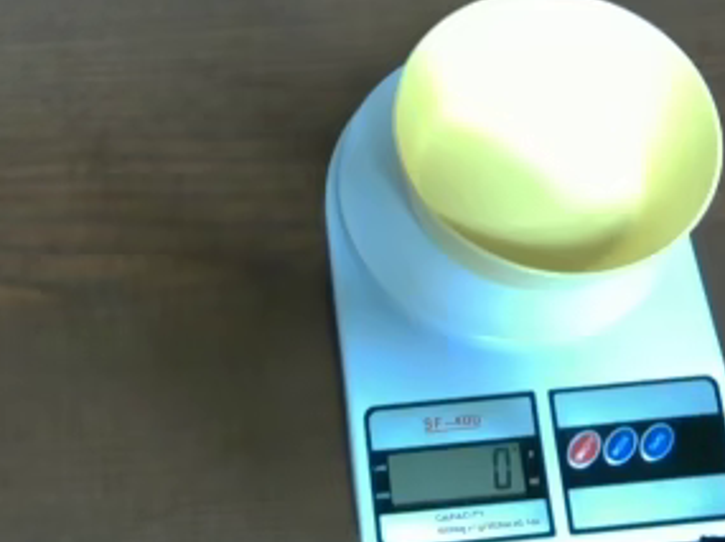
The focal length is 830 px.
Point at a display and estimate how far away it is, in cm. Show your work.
Position in the image: (474, 472)
Edges: (389, 480), (523, 467)
Size in pixels = √((523 - 389)² + (480 - 467)²) = 135 px
True size ≈ 5.2 cm
Depth = focal length · true size / size in pixels = 830 · 5.2 / 135 = 32.0 cm
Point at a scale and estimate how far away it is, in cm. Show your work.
Position in the image: (548, 444)
Edges: (339, 327), (704, 291)
Size in pixels = √((704 - 339)² + (327 - 291)²) = 367 px
True size ≈ 15.1 cm
Depth = focal length · true size / size in pixels = 830 · 15.1 / 367 = 34.1 cm
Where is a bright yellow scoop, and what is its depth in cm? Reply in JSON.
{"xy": [553, 113], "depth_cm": 34.0}
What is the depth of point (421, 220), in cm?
30.6
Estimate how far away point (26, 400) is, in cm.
35.2
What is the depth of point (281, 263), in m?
0.373
